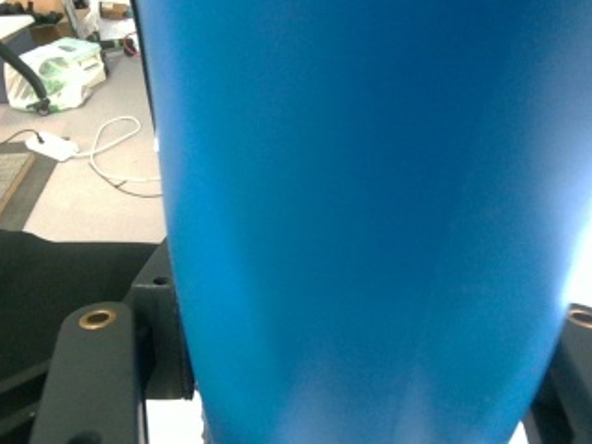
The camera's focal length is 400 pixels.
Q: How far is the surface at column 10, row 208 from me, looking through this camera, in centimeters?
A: 182 centimeters
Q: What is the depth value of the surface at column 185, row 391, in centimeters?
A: 8 centimeters
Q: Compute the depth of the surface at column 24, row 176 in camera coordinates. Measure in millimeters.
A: 2012 millimeters
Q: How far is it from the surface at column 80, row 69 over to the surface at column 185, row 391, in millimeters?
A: 3565 millimeters
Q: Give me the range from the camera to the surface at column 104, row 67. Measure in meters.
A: 3.18 meters
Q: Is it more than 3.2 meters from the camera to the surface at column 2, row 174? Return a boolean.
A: false
